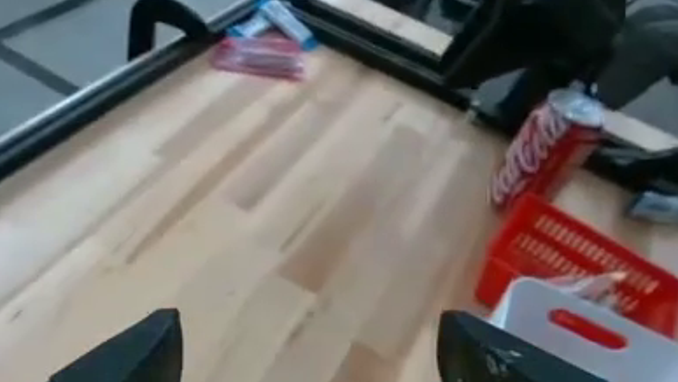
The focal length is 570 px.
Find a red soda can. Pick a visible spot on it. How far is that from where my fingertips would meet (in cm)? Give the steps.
Where the fingertips would meet: at (317, 341), depth ≈ 11.0 cm
Red soda can: at (554, 141), depth ≈ 50.8 cm
Forward = object depth - fingertip depth = 50.8 - 11.0 = 39.8 cm
Right of the fingertips ≈ 25.1 cm
Down from the fingertips ≈ -11.0 cm
Straight-line distance = sqrt(forward^2 + right^2 + down^2) = sqrt(39.8^2 + 25.1^2 + (-11.0)^2) = 48.3 cm
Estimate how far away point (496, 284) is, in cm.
47.1
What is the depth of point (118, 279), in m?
0.439
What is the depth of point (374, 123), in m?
0.652
